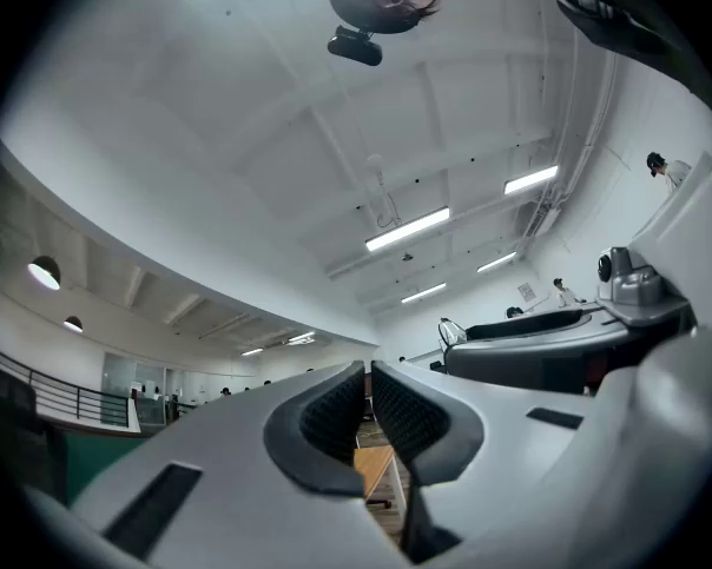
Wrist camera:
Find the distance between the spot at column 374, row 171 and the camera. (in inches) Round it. around 57 in
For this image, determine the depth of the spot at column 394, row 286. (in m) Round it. around 4.68 m
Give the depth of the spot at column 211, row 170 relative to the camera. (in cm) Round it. around 150 cm
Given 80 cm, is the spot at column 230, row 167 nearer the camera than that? no
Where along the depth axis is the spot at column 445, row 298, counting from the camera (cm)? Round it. around 499 cm
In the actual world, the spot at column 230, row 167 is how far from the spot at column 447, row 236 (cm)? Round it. around 394 cm
